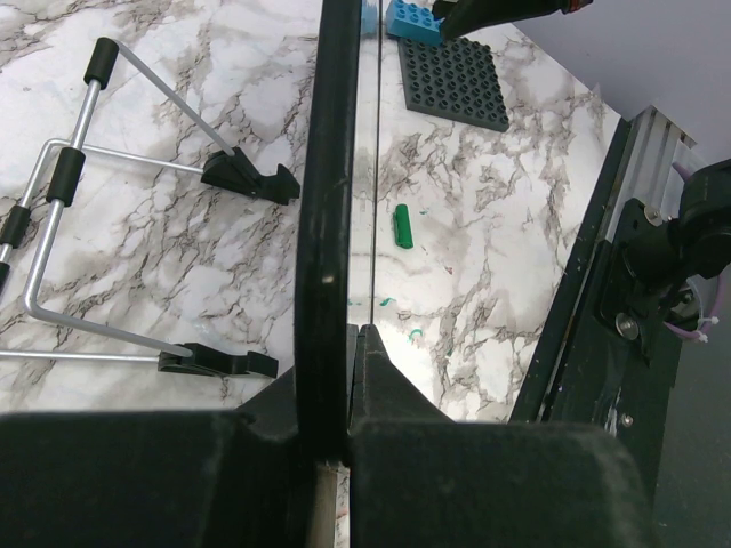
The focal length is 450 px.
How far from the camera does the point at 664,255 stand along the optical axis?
0.452m

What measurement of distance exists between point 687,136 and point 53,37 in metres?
0.798

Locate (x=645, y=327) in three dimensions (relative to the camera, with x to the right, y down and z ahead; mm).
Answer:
(296, 51, 473)

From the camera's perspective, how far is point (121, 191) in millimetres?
323

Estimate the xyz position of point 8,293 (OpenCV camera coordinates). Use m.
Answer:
(-0.222, 0.009, 0.273)

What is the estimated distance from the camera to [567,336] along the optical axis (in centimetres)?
44.0

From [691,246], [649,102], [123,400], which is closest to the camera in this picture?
[123,400]

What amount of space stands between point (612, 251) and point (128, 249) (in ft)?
1.589

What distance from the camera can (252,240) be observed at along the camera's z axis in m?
0.349

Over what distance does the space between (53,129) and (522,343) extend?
1.371 ft

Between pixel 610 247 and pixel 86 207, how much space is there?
20.10 inches

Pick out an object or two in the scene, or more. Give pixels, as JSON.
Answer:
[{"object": "wire stand", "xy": [66, 174]}]

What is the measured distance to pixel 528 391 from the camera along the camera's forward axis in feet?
1.298

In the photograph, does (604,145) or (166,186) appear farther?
(604,145)

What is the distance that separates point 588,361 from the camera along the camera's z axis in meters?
0.433

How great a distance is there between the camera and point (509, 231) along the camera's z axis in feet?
1.512

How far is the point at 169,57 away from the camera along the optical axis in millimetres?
382

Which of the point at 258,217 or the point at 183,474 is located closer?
the point at 183,474
